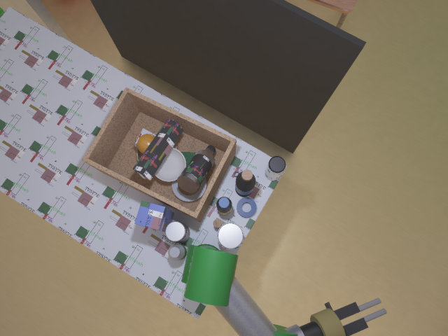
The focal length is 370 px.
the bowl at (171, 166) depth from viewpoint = 4 ft.
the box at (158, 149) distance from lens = 4 ft.
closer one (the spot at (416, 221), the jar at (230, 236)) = The jar at (230, 236).
